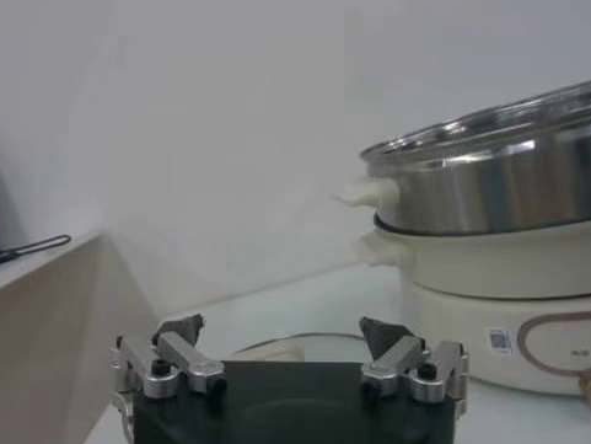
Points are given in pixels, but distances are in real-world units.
- distance point (62, 190) to point (245, 295): 0.408 m
- distance point (237, 130) to point (108, 241): 0.331 m
- distance point (573, 121) to point (555, 20): 0.525 m
- depth reading for point (237, 130): 0.724 m
- point (245, 295) range from camera: 0.753 m
- point (62, 190) depth from viewpoint: 0.747 m
- point (573, 121) or point (555, 20) in front: Point (573, 121)
